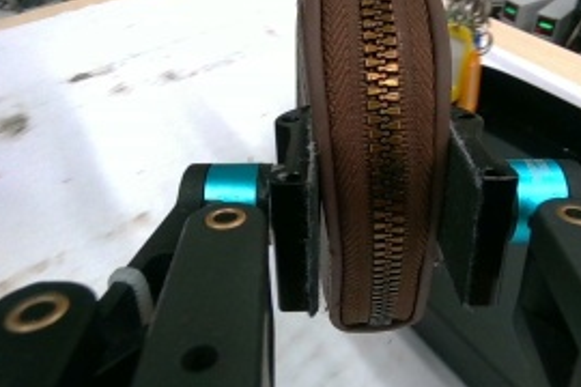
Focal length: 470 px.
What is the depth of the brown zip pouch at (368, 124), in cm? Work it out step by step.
Actual span ~ 2.7 cm
Opposite edges: (313, 124), (446, 124)
Span in pixels = 446 - 313 = 133 px
Depth = focal length * actual span / span in pixels = 470 * 2.7 / 133 = 9.5 cm
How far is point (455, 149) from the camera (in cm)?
9.5
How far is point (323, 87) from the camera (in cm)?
9.1
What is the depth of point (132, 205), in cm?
26.0
